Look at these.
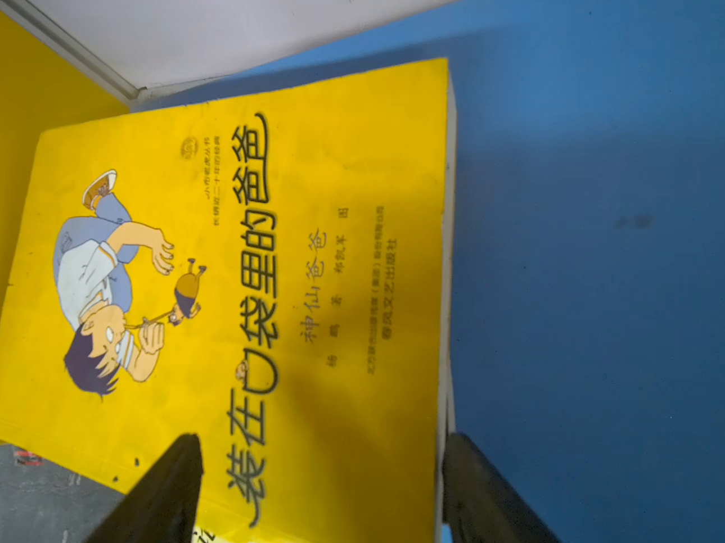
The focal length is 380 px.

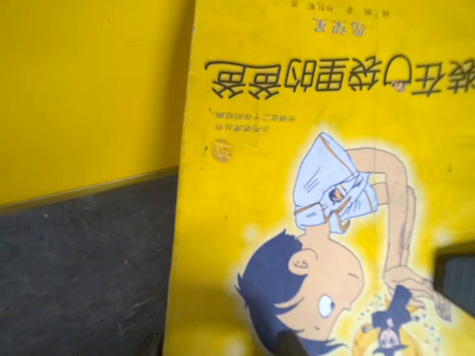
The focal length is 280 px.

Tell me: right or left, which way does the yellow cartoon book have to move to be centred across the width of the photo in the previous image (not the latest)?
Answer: Right
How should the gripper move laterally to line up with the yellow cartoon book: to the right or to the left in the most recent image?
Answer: Right
